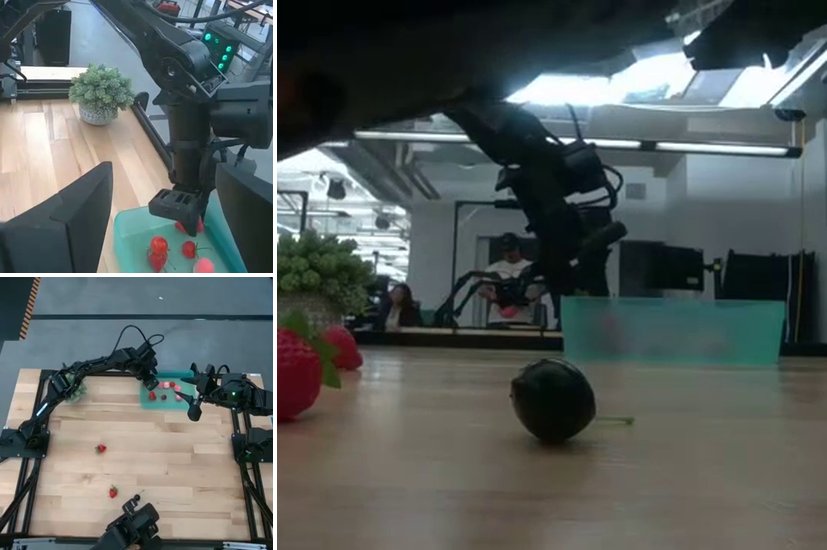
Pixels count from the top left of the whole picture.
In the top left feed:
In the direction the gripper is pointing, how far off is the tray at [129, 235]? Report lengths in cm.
23.4
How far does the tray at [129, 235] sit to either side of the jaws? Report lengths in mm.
left: 22
